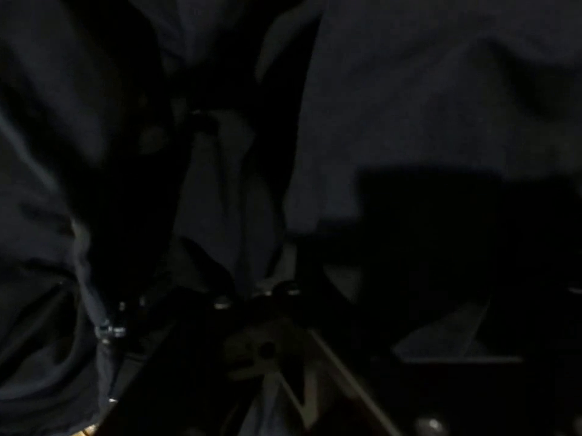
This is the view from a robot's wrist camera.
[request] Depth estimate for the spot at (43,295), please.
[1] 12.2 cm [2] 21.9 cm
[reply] 2
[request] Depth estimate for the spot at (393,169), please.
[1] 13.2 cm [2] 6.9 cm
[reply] 1
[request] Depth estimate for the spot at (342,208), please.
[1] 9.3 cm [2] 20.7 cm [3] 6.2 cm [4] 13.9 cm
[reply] 4
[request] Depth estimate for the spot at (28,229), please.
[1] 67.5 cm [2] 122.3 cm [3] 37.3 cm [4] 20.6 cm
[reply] 4
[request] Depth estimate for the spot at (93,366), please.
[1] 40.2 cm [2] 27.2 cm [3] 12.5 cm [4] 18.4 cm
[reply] 4
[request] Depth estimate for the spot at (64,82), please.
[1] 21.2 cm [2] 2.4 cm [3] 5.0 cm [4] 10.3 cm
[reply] 4
